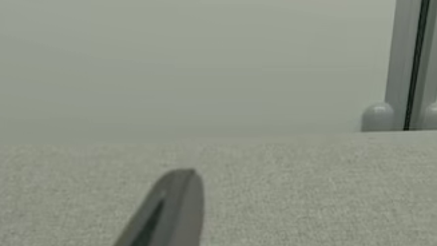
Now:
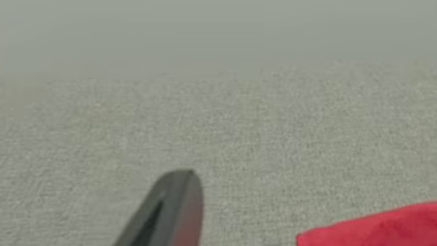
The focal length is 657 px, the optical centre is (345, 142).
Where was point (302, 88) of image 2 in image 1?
[205, 181]
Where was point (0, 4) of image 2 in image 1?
out of view
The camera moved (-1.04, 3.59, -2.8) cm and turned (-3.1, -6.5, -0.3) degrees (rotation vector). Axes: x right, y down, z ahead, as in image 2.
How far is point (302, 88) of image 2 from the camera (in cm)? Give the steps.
In image 1: (205, 181)
Lens distortion: small
With the camera's turn undone = (205, 181) rotated by (3.1, 6.5, 0.3) degrees = (281, 144)
Shift in y = 144 - 88 = 56 px
Pixels from centre = 144 - 142 = 2 px
Depth = (focal length * move down - pixels from centre * move ahead) / shift = (657 * 3.59 - 2 * (-2.8)) / 56 = (2358.63 - (-5.6)) / 56 = 2364.23 / 56 = 42.2 cm
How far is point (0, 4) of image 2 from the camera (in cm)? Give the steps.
In image 1: out of view, so can't triangulate
Estimated depth ~ 74.8 cm
